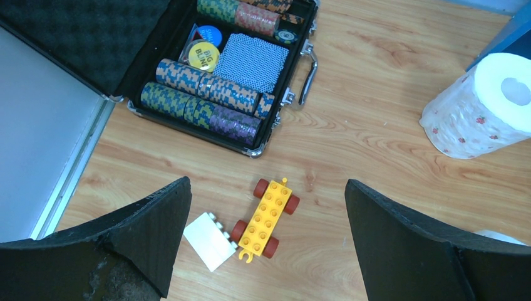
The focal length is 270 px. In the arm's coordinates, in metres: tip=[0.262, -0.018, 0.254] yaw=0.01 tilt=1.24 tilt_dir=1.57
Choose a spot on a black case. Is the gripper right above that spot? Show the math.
Black case: pixel (108, 39)
Where the gripper would land: (261, 223)
Error right in the image ≈ -0.212 m
Error up in the image ≈ 0.229 m
Image right, in the arm's axes = (cos(yaw), sin(yaw)) = (cos(0.01), sin(0.01)) = (1.000, 0.010)
Image up, in the arm's axes = (-sin(yaw), cos(yaw)) = (-0.010, 1.000)
Move = error right * image right + error up * image up = -0.212 * (1.000, 0.010) + 0.229 * (-0.010, 1.000) = (-0.214, 0.227) m
New position = tip + move = (0.262, -0.018) + (-0.214, 0.227) = (0.048, 0.209) m
Length of the move = sqrt((-0.214)^2 + 0.227^2) = 0.312 m
Lined up (within 0.02 m)? 0.312 >= 0.02, so no
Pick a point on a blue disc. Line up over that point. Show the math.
Blue disc: pixel (211, 34)
Where the gripper would land: (261, 223)
Error right in the image ≈ -0.090 m
Error up in the image ≈ 0.305 m
Image right, in the arm's axes = (cos(yaw), sin(yaw)) = (cos(0.01), sin(0.01)) = (1.000, 0.010)
Image up, in the arm's axes = (-sin(yaw), cos(yaw)) = (-0.010, 1.000)
Move = error right * image right + error up * image up = -0.090 * (1.000, 0.010) + 0.305 * (-0.010, 1.000) = (-0.093, 0.304) m
New position = tip + move = (0.262, -0.018) + (-0.093, 0.304) = (0.169, 0.286) m
Length of the move = sqrt((-0.093)^2 + 0.304^2) = 0.318 m
Already lined up (within 0.02 m)? 0.318 >= 0.02, so no
